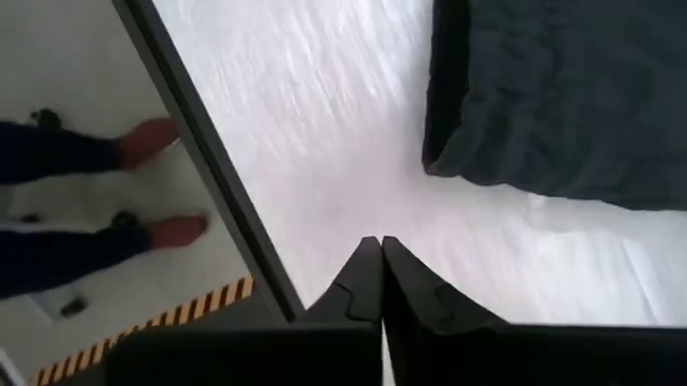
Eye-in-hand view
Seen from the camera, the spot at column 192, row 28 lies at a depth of 14.8 centimeters.
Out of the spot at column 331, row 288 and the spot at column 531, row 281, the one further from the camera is the spot at column 531, row 281.
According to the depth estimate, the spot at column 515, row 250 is 14.9 centimeters from the camera.
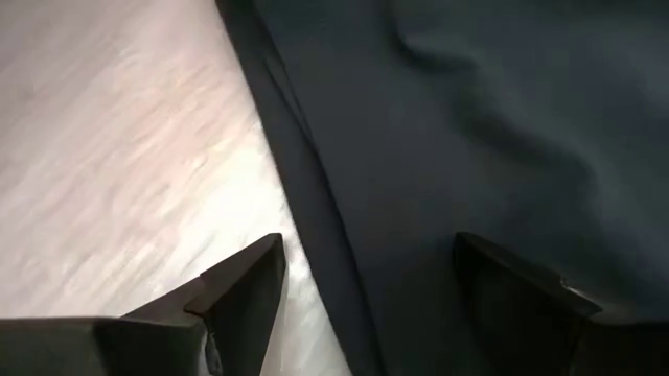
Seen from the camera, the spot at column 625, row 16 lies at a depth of 12.7 centimeters.
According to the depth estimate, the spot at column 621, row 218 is 10.9 centimeters from the camera.
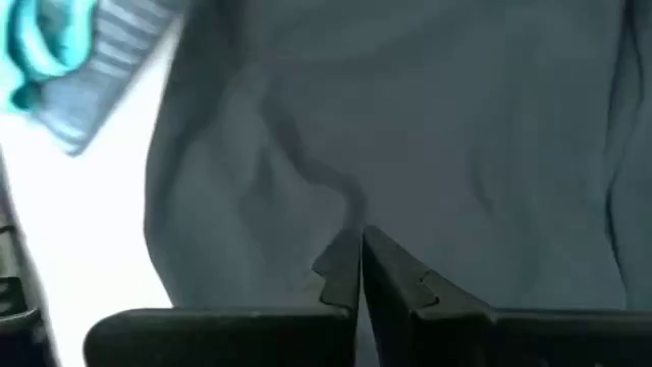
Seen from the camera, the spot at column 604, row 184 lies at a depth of 14.6 centimeters.
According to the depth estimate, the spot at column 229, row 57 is 24.2 centimeters from the camera.
